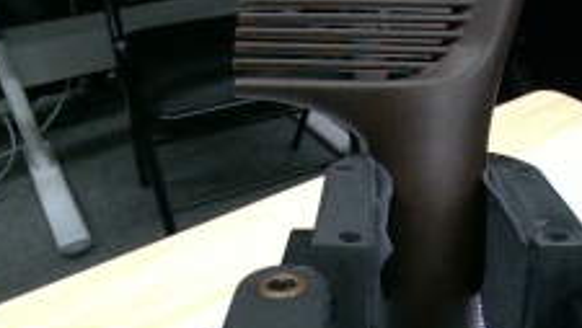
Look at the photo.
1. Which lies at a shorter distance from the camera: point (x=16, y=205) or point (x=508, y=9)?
Point (x=508, y=9)
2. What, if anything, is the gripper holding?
A brown comb
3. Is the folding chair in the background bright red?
No, it is black.
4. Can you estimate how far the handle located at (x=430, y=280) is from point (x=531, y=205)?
23 mm
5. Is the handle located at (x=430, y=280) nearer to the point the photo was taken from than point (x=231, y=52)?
Yes
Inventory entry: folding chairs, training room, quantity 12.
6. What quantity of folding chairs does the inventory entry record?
The inventory entry records 12 folding chairs.
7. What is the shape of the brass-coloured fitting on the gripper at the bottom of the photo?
A round ring
